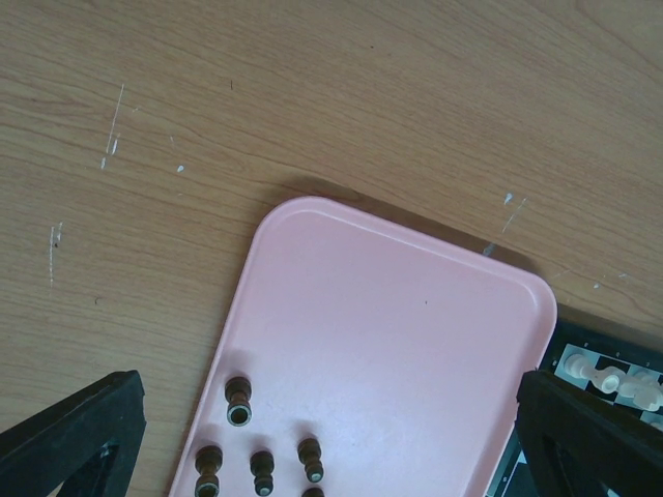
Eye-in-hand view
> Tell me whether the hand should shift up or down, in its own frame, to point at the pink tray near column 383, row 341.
Down
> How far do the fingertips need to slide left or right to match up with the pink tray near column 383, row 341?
0.036 m to the right
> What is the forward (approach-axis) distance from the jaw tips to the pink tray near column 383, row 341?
Around 0.149 m
